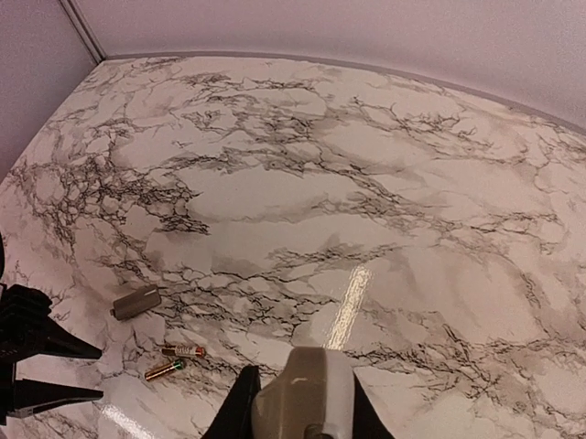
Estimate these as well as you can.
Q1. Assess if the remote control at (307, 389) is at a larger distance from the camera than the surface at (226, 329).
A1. no

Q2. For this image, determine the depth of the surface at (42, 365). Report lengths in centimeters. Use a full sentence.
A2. In this image, the depth of the surface at (42, 365) is roughly 27.9 cm.

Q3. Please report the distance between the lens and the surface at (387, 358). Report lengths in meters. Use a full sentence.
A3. Looking through the camera, the surface at (387, 358) is about 0.245 m away.

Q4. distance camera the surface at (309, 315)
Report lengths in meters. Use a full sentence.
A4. The camera is separated from the surface at (309, 315) by 0.276 m.

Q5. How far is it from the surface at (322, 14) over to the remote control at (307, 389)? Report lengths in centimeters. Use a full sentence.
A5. Measured point to point, the surface at (322, 14) and the remote control at (307, 389) are 50.2 cm apart.

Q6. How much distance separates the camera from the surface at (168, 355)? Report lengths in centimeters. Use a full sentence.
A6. The z-distance from the camera to the surface at (168, 355) is 27.3 cm.

